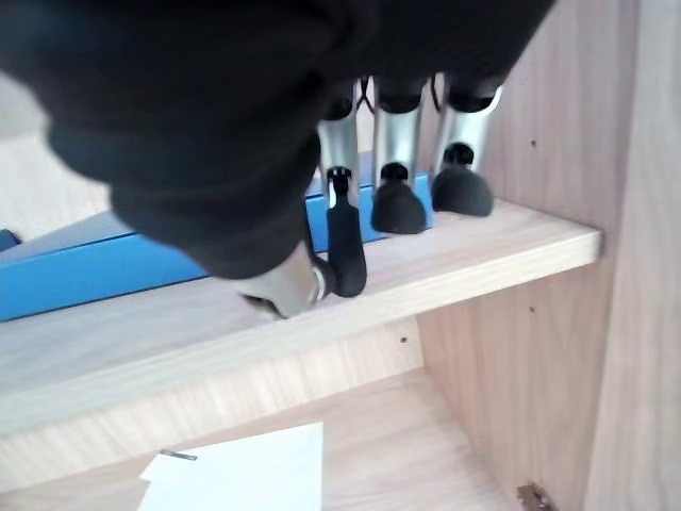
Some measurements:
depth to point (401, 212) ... 13.1 cm
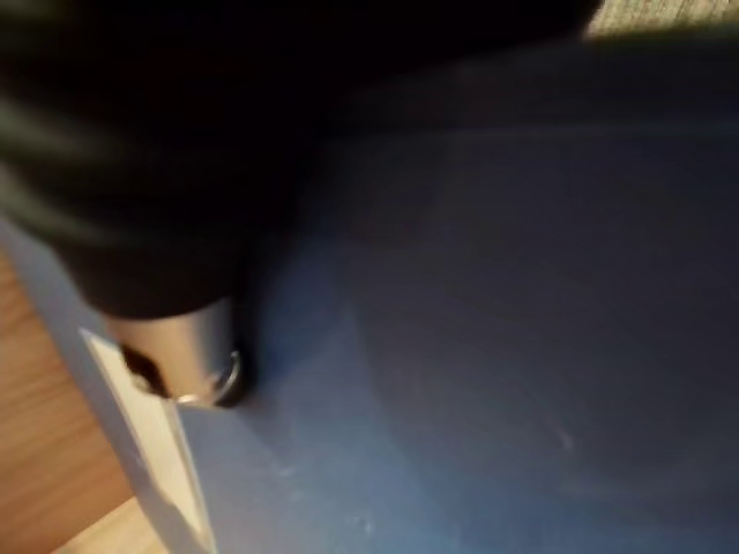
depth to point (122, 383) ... 16.4 cm
